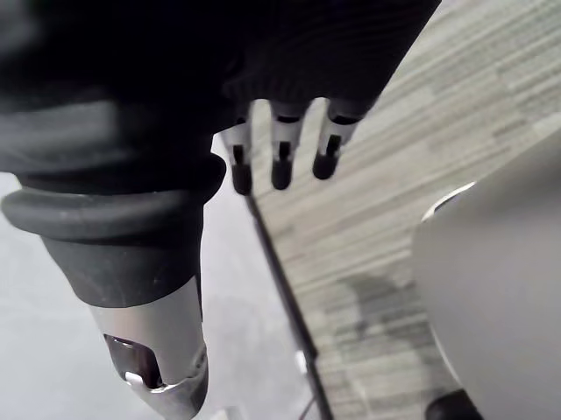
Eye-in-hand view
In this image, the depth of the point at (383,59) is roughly 68mm.
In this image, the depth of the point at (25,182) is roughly 48mm.
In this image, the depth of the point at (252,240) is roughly 577mm.
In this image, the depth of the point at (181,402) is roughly 84mm.
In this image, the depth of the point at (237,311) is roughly 440mm.
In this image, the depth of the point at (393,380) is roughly 502mm.
